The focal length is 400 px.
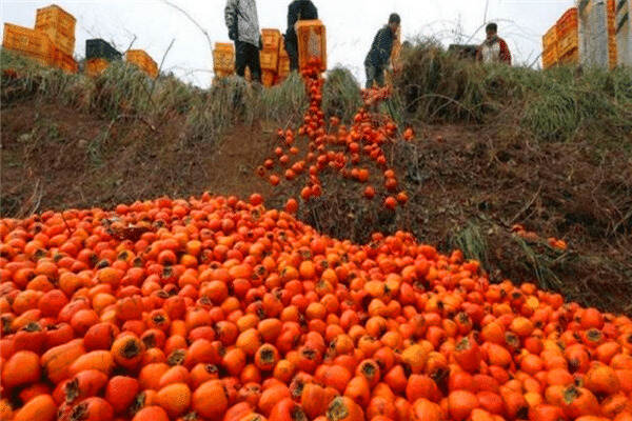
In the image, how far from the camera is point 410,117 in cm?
584

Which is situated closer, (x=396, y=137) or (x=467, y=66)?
(x=396, y=137)

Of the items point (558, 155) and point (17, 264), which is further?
point (558, 155)

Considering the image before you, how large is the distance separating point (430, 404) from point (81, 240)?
244 cm

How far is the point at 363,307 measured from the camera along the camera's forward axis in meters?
2.45

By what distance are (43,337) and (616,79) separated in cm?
761

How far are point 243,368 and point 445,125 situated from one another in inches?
197

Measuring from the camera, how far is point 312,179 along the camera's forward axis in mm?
4625

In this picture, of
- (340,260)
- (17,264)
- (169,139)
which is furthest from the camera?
(169,139)

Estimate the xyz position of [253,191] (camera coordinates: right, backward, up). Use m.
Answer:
(-0.75, -4.78, 0.23)

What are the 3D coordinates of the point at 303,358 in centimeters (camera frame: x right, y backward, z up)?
(-6, -182, -68)

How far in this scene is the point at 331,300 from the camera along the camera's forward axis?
2.30 m

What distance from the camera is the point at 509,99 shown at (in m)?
6.04

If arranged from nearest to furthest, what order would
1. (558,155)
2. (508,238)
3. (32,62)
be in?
1. (508,238)
2. (558,155)
3. (32,62)

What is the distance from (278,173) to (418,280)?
8.77ft

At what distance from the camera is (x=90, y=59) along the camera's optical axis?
32.3 feet

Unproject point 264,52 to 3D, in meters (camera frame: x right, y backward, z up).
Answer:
(-1.45, -11.32, 4.51)

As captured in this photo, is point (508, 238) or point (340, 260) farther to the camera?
point (508, 238)

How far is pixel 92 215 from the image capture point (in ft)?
11.5

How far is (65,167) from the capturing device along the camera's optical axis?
551cm

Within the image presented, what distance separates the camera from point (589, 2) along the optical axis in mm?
9117

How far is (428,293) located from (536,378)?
80 centimetres

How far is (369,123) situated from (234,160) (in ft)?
6.18
